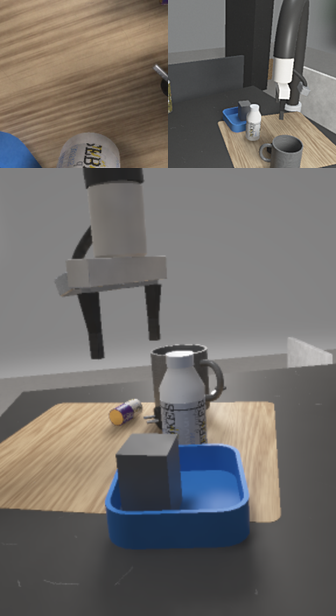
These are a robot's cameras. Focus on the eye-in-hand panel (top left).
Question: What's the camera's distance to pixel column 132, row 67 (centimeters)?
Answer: 19.6 cm

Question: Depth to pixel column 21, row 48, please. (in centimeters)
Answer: 19.9 cm

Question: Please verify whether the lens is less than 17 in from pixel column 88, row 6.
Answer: Yes

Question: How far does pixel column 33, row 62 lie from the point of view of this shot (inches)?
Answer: 8.0 in

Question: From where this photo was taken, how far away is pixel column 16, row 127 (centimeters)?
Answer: 22.6 cm

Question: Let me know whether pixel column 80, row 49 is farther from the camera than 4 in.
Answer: Yes

